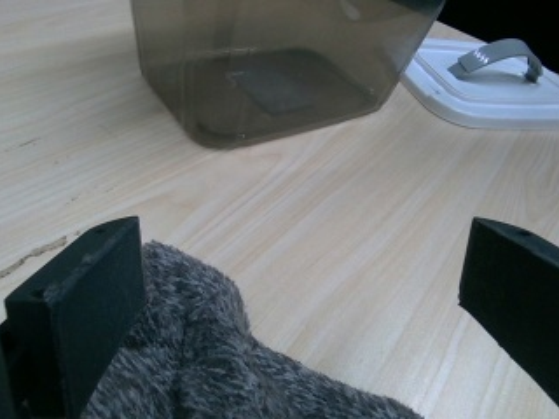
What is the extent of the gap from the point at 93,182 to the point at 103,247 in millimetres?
165

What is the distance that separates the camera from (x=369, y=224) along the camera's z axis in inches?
9.65

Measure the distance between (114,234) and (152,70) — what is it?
232 millimetres

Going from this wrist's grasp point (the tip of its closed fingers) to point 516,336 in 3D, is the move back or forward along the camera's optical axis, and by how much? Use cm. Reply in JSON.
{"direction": "back", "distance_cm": 4.3}

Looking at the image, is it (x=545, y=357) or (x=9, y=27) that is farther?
(x=9, y=27)

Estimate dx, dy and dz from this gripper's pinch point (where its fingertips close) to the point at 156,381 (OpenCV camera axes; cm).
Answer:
(-4.9, 5.2, 1.6)

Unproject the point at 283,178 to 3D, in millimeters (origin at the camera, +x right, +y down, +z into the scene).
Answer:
(3, -21, 258)

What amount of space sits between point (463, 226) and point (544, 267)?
21.4cm

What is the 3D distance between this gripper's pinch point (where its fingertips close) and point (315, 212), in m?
0.13

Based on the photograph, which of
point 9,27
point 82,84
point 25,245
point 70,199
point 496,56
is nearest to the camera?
point 25,245

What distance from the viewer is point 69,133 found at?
9.60 inches

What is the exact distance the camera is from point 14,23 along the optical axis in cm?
32.5

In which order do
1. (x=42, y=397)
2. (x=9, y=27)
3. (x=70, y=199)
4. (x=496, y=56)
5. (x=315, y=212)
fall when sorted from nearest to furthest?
(x=42, y=397)
(x=70, y=199)
(x=315, y=212)
(x=9, y=27)
(x=496, y=56)

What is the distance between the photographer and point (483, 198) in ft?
0.95

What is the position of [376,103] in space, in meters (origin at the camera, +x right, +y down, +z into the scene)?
(0.084, -0.092, 0.333)

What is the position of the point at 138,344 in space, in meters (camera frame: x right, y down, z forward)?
(-0.052, 0.050, 0.137)

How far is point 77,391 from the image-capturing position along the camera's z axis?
0.06 m

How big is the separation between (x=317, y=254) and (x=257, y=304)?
0.05 m

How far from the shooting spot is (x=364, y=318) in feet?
0.64

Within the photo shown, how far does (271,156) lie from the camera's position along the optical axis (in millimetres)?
272

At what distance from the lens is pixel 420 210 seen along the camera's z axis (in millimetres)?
264

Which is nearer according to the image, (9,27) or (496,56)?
(9,27)

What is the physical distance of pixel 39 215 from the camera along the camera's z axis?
197mm

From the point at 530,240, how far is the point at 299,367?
4.36 inches

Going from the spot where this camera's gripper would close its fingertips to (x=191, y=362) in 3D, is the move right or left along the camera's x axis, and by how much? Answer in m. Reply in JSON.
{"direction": "left", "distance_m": 0.039}

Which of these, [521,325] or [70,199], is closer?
[521,325]

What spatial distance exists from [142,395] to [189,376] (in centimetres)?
1.7
